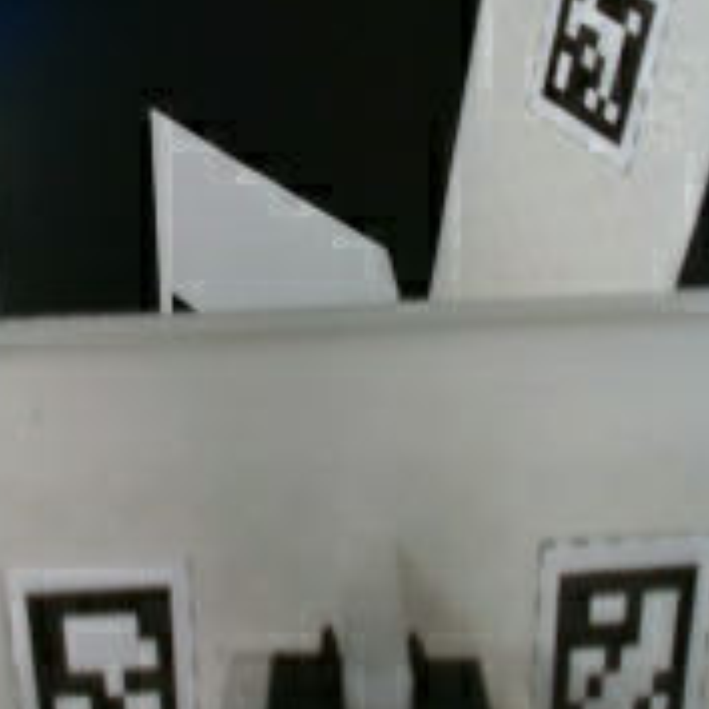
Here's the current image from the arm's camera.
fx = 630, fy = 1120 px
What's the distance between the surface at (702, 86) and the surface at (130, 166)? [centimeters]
24.4 centimeters
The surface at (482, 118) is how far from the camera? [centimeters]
17.1 centimeters
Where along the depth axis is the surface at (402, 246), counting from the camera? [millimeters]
231 millimeters
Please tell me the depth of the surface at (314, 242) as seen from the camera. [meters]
0.253 meters
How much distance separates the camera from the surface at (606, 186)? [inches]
6.2 inches
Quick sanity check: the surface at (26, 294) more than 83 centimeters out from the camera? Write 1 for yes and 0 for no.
0
